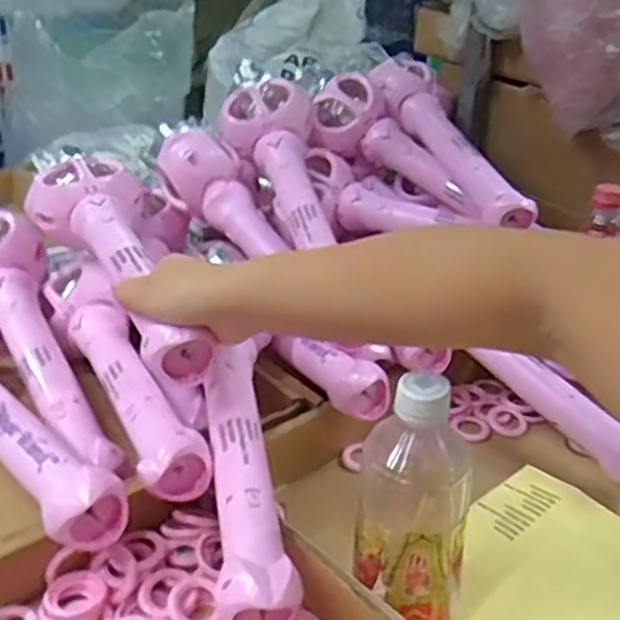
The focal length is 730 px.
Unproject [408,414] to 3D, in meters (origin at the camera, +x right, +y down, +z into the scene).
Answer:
(0.055, 0.058, 0.399)

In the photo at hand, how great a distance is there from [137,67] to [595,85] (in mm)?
1312

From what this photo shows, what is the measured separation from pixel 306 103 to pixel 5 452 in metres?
0.484

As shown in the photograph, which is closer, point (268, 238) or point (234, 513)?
point (234, 513)

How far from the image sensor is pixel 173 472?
50.5 centimetres

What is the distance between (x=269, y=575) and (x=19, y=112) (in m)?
1.721

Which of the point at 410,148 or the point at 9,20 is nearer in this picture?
the point at 410,148

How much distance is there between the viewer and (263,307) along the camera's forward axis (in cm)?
43.4

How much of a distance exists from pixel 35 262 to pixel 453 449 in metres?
0.479

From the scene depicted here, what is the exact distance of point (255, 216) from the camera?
0.749 meters

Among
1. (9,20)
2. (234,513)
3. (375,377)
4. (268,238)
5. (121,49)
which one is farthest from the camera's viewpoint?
(9,20)

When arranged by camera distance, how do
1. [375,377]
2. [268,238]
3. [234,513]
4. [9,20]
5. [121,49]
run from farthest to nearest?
1. [9,20]
2. [121,49]
3. [268,238]
4. [375,377]
5. [234,513]

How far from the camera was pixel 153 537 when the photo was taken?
519 mm

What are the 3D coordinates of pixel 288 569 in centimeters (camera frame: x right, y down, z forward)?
(-1.3, 15.5, 43.2)

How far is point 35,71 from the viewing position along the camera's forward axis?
1797mm

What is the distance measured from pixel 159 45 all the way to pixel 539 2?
51.01 inches

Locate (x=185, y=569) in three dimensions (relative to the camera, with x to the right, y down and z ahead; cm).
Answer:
(-8.6, 18.0, 50.6)

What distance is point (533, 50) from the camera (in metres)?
0.724

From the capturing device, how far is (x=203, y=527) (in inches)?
20.47

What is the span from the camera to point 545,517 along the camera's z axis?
554mm

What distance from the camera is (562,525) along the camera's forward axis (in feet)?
1.808

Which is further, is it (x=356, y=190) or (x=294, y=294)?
(x=356, y=190)

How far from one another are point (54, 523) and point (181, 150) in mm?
421
